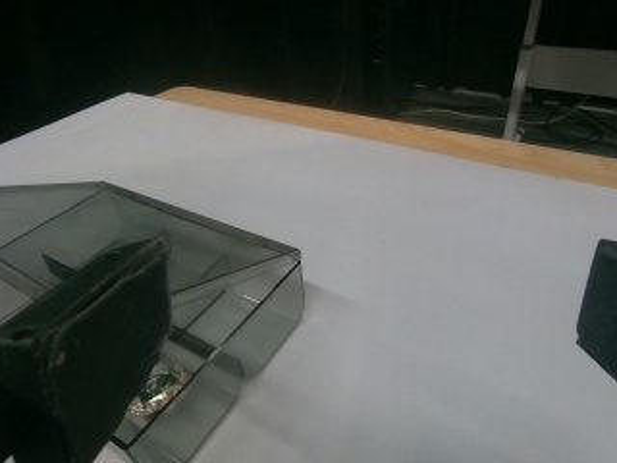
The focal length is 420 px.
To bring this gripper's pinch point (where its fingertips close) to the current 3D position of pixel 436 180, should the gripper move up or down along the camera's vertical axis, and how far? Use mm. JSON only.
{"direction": "up", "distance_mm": 53}

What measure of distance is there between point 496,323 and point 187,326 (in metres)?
0.189

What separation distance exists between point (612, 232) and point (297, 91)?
154.9 centimetres

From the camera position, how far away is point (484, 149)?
1.473ft

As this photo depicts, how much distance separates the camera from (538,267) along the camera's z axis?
276mm

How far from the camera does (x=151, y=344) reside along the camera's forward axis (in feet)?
0.258

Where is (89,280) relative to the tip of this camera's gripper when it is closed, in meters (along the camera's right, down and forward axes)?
(-0.049, 0.001, -0.044)

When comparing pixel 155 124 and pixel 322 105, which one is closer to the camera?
pixel 155 124

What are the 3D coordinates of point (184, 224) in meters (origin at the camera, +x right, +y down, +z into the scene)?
(-0.084, -0.005, 0.289)

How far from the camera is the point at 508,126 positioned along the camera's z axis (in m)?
1.592

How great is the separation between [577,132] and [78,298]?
2.014m

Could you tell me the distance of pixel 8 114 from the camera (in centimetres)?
106.5

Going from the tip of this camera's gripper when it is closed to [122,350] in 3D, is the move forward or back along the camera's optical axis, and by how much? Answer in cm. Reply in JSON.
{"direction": "back", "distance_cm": 4.1}

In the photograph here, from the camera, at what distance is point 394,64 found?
1685 millimetres

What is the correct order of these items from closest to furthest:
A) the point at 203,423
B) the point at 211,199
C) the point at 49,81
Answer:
1. the point at 203,423
2. the point at 211,199
3. the point at 49,81

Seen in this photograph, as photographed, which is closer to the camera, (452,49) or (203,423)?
(203,423)

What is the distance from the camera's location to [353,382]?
0.224 metres

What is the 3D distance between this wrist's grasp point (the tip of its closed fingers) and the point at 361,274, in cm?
17.9

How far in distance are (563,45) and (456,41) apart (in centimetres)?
52.6

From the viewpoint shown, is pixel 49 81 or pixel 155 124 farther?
pixel 49 81

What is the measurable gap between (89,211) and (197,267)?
9.0 centimetres

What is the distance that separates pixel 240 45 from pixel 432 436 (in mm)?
1652

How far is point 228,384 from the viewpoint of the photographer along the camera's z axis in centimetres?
21.6

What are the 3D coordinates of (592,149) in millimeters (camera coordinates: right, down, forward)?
(1100, -317, 1553)

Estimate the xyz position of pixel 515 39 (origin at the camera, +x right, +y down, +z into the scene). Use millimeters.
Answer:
(926, -858, 1813)

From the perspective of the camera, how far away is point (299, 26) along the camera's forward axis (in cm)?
154.6

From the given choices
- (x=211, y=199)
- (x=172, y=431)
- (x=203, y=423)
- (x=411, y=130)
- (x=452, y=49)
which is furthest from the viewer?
(x=452, y=49)
